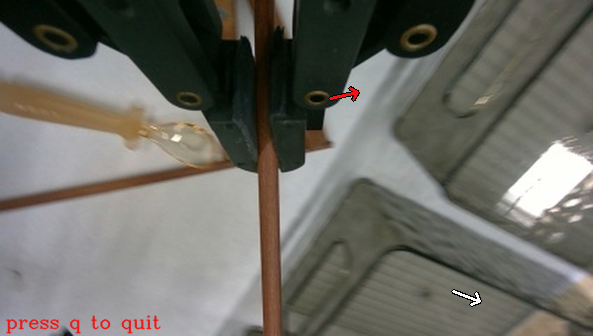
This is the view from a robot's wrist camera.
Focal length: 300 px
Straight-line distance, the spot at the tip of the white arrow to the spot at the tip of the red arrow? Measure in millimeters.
about 247 mm

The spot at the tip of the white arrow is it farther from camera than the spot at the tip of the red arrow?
yes

